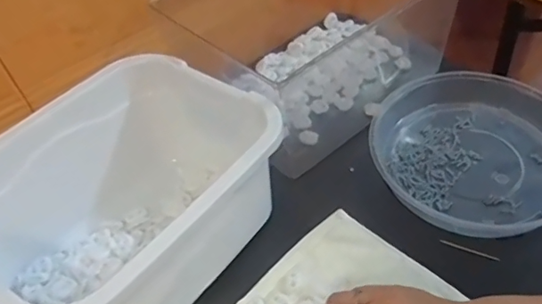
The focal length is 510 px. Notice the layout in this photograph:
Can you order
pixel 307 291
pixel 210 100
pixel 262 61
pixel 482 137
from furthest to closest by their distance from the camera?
pixel 262 61
pixel 482 137
pixel 210 100
pixel 307 291

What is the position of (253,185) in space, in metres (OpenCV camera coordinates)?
(-0.014, 0.034, 0.509)

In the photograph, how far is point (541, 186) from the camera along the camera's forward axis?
516 mm

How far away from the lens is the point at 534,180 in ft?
1.711

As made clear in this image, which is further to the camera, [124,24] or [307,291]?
[124,24]

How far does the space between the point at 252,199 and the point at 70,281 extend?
169 mm

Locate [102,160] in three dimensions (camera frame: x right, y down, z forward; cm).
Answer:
(-16.0, 1.2, 54.4)

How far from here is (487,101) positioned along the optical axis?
601 mm

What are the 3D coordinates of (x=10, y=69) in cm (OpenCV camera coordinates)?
(-22.8, -7.0, 52.4)

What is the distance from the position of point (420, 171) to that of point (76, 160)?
0.344 meters

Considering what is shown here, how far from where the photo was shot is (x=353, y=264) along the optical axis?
1.518ft

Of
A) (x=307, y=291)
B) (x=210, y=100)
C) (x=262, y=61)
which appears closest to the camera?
(x=307, y=291)

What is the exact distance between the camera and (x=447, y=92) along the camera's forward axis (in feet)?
2.021

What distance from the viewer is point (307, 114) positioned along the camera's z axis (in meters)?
0.622

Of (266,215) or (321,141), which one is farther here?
(321,141)

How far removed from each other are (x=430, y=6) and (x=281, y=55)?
0.199 m

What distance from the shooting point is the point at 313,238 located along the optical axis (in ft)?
1.631

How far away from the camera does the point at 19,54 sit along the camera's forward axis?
1.714 feet

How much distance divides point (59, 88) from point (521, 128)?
50.4 centimetres

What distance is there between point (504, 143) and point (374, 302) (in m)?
0.311

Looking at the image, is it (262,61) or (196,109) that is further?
(262,61)

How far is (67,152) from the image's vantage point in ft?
1.713

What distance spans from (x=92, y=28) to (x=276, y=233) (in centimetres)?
26.7
